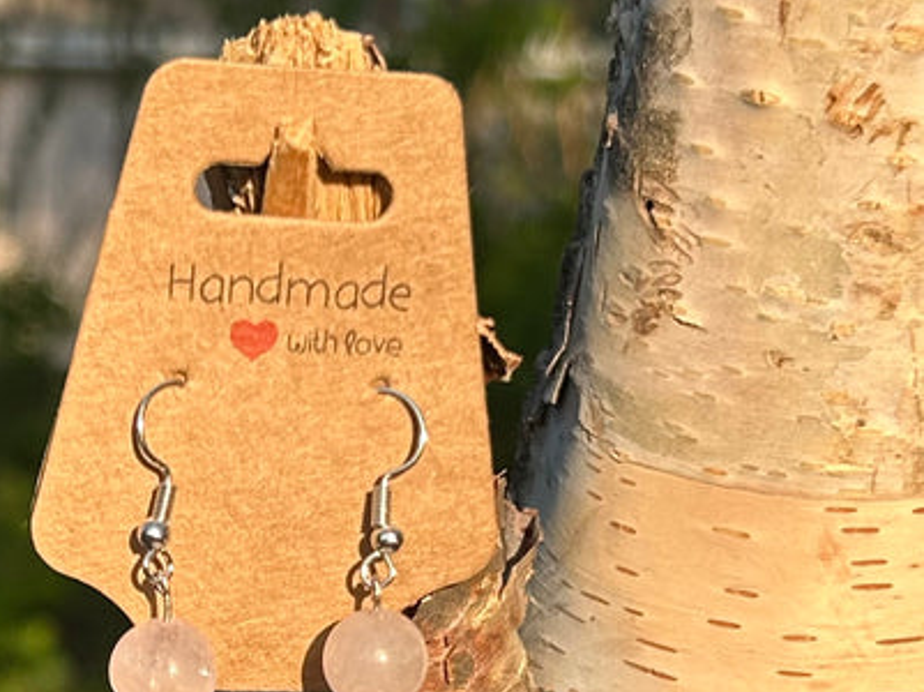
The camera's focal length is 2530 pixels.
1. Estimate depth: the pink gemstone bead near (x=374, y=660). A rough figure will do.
20 cm
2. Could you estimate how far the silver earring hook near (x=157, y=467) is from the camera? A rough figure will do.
20 cm
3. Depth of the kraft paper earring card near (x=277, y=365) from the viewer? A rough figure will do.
20 cm
